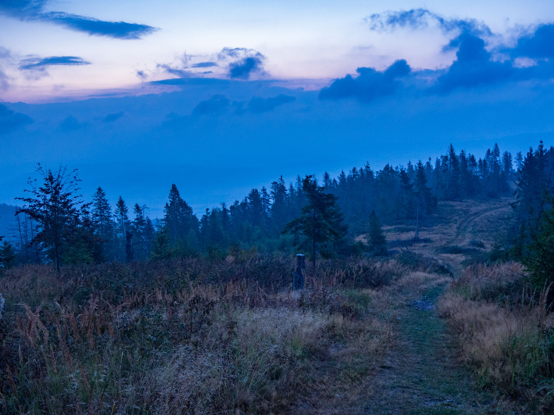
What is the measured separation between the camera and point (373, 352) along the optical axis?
639 centimetres

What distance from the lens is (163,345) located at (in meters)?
4.98

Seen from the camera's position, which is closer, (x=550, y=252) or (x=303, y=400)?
(x=303, y=400)

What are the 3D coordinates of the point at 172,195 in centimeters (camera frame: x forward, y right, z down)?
(6291, -1943, -214)

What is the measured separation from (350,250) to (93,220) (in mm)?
21879

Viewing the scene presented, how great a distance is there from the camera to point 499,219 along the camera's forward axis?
62585 mm

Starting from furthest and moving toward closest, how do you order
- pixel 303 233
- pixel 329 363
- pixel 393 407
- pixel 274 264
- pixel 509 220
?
1. pixel 509 220
2. pixel 303 233
3. pixel 274 264
4. pixel 329 363
5. pixel 393 407

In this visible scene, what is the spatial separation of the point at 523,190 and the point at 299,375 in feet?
208

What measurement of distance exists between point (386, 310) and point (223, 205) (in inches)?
2346

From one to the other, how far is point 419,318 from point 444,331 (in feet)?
5.33

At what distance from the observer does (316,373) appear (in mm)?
5575

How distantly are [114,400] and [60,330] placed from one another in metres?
1.70

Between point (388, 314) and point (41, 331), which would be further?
point (388, 314)

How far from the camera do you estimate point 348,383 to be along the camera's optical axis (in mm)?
5226

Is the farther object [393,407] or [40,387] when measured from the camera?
[393,407]

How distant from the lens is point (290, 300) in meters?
8.51

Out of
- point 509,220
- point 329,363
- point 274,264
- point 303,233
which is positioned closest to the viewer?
point 329,363

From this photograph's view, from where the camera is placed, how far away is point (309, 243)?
21.4 meters

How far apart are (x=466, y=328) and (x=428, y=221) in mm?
64505

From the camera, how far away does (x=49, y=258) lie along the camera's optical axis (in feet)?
55.1

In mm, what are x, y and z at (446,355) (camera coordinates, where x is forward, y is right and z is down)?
(6442, 3346, 2917)

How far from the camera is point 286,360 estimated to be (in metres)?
5.57

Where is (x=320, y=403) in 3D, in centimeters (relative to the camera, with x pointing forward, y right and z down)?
(461, 61, 273)
